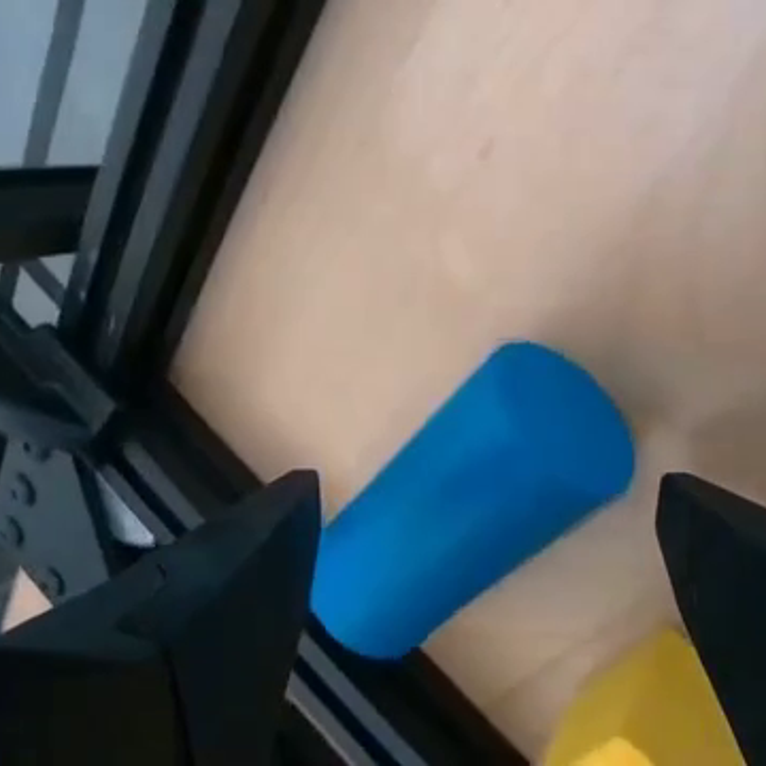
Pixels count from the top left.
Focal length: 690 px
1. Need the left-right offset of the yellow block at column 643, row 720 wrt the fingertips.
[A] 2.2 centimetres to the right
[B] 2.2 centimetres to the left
[A] 2.2 centimetres to the right
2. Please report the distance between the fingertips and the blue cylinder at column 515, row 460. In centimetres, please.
1.4 centimetres.
